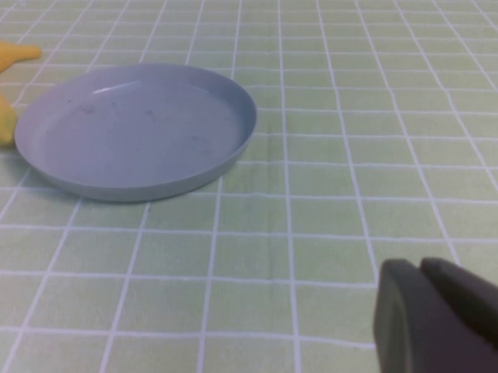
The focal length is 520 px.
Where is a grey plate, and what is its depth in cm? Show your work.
Location: (142, 132)
Endpoints: (15, 133), (252, 133)
Span in the image = 252 − 15 = 237 px
Real span ≈ 18.4 cm
Depth = focal length × real span / span in the image = 520 × 18.4 / 237 = 40.4 cm
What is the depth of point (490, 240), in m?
0.335
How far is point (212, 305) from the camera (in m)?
0.296
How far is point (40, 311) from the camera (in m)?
0.295
